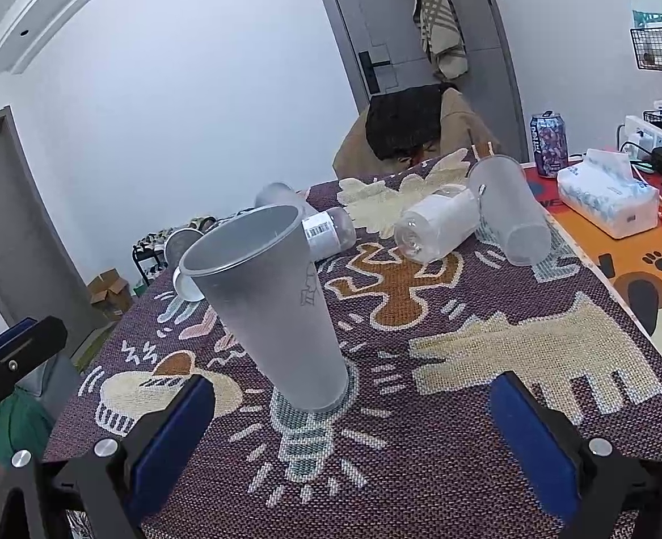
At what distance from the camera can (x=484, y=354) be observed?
0.25 m

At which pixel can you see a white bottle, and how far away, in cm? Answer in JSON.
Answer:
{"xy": [436, 226], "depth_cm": 36.7}

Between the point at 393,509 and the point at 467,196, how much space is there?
0.34m

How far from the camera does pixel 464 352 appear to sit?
0.26m

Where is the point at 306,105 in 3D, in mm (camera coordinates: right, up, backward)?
(-141, 888, -1742)

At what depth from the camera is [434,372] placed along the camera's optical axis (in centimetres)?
25.8

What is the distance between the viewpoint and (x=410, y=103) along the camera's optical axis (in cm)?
101.3

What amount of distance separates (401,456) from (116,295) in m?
2.84

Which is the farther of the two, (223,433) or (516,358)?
(223,433)

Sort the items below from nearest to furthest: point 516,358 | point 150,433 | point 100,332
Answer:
1. point 150,433
2. point 516,358
3. point 100,332

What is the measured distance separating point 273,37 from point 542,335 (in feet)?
6.26

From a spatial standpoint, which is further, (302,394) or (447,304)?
(447,304)

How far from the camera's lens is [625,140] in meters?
0.51

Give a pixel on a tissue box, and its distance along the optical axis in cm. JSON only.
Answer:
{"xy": [606, 198], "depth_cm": 30.9}

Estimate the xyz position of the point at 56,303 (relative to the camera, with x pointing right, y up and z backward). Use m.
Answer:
(-2.196, -0.258, -2.127)

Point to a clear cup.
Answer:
[510, 209]

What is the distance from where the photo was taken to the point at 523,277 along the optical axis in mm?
316

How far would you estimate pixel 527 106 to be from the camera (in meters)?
1.48

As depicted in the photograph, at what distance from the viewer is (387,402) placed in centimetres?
25.1

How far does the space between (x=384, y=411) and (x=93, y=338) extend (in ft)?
9.91
